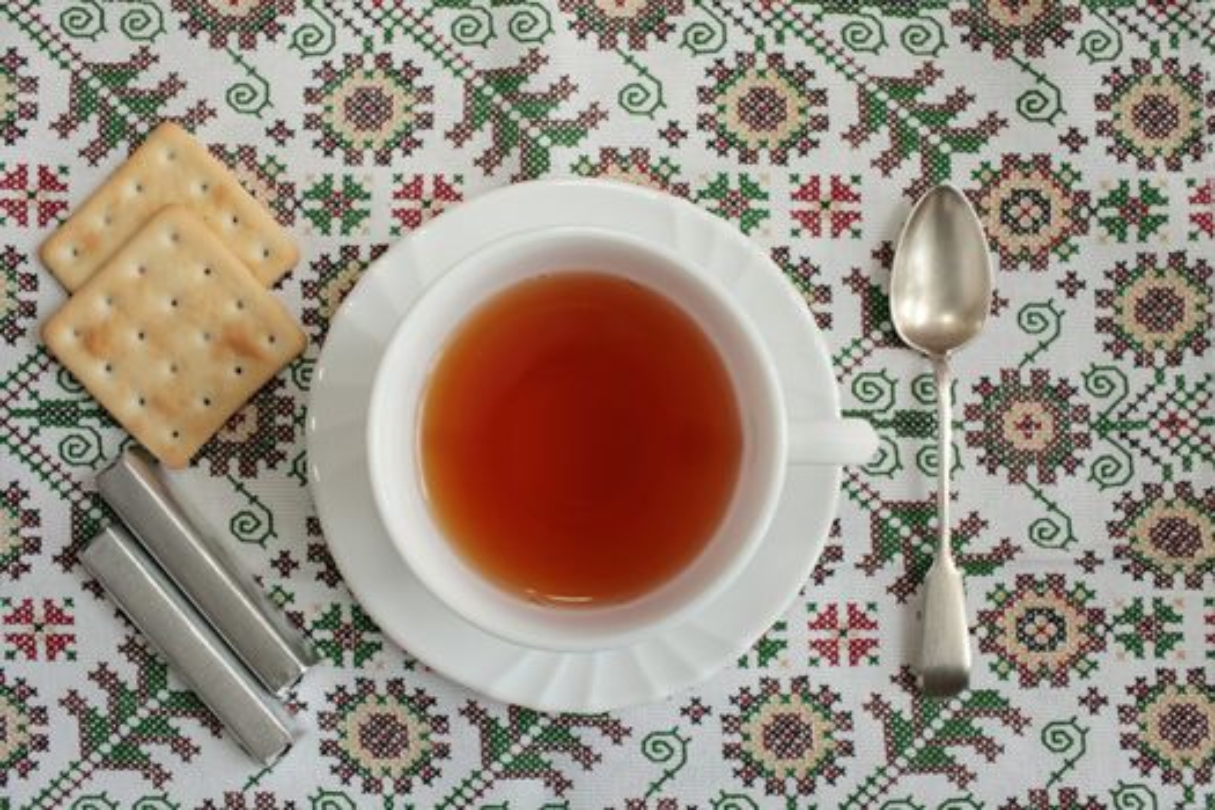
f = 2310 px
Q1. Grasp planning: width of the square cracker at (172, 334)? Give it in cm. No need to be exact. Return JSON.
A1. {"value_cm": 6}

Q2. Determine whether the white teacup at (748, 394) is narrower than 20 cm. Return JSON.
A2. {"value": true}

Q3. Confirm or deny: the white saucer at (401, 584) is wider than 6 cm. Return JSON.
A3. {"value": true}

Q4. Jaw opening for the cup handle at (831, 440)? Give it in cm. No need to be exact. Return JSON.
A4. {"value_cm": 1}

Q5. How far does the cup handle at (831, 440) lie from the point of view of this shot? Give it in cm. No need to be exact. Return JSON.
A5. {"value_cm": 58}

